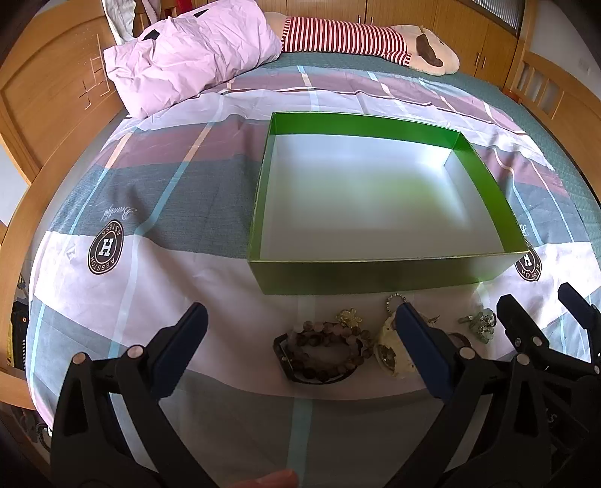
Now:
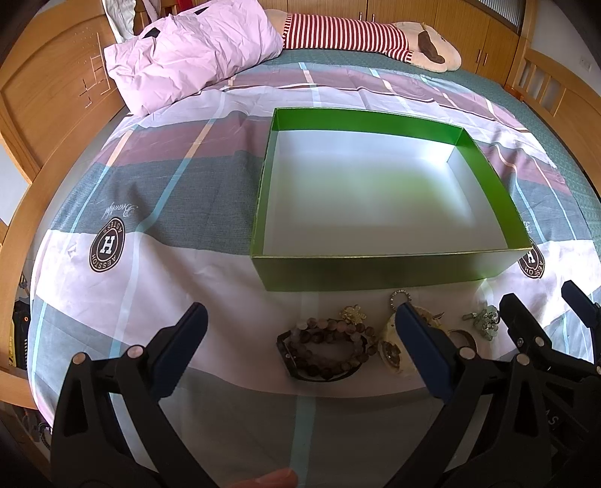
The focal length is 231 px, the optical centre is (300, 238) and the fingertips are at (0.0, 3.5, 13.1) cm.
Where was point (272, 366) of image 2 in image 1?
[269, 369]
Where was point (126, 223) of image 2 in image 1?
[125, 226]
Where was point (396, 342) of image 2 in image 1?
[392, 345]
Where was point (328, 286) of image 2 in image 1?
[324, 290]
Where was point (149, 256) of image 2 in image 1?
[147, 259]
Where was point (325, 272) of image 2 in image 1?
[322, 276]
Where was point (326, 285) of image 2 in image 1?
[323, 289]
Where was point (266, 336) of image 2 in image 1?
[263, 338]
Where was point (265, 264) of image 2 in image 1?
[262, 268]
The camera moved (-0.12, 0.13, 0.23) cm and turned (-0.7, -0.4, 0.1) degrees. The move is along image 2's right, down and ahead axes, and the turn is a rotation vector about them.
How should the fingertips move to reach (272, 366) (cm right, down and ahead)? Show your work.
In image 1: (269, 369)
Lens distortion: too large to triangulate
Depth by eye ≈ 17.6 cm
Right of the camera ≈ -2.4 cm
Down from the camera ≈ 11.0 cm
Offset = (right, down, depth) - fingertips = (-2.4, 11.0, 17.6) - (0.0, 3.5, 13.1) = (-2.4, 7.5, 4.5) cm
Would closing now pinch that exact spot? no
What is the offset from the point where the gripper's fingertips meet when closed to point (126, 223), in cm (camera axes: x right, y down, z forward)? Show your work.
In image 1: (125, 226)
Lens distortion: too large to triangulate
Depth by eye ≈ 24.5 cm
Right of the camera ≈ -23.4 cm
Down from the camera ≈ -2.0 cm
Offset = (right, down, depth) - fingertips = (-23.4, -2.0, 24.5) - (0.0, 3.5, 13.1) = (-23.4, -5.5, 11.4) cm
Would closing now pinch that exact spot? no
